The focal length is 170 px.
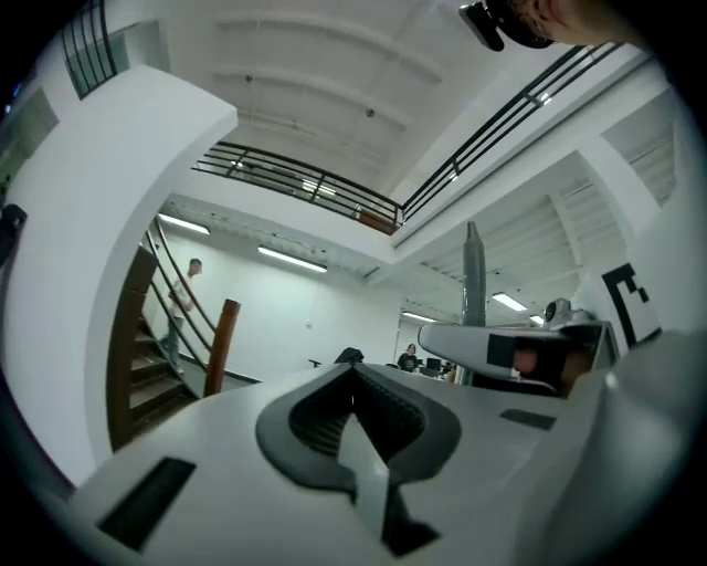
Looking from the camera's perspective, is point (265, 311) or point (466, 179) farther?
point (265, 311)

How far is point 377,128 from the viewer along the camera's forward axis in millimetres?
3310

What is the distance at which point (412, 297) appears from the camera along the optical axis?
4.414 meters

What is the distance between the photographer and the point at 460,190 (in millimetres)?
1278

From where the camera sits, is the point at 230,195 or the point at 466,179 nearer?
the point at 466,179

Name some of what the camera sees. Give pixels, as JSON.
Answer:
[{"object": "person", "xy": [181, 295]}]

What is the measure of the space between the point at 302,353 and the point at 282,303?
991mm

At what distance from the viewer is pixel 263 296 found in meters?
2.861

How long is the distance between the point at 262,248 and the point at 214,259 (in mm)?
1248

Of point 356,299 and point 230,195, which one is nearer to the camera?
point 230,195

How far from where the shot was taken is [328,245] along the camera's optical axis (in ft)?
7.489

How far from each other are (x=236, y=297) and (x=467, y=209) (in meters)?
3.576

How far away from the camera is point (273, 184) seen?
7.584 ft

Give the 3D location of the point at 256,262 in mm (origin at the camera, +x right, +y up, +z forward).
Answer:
(-1841, 376, 2945)

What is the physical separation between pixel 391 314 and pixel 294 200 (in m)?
2.956

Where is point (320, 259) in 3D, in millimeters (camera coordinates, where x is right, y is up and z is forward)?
(-624, 450, 3229)

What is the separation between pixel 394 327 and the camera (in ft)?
11.868

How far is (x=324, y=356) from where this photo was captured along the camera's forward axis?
2.974m
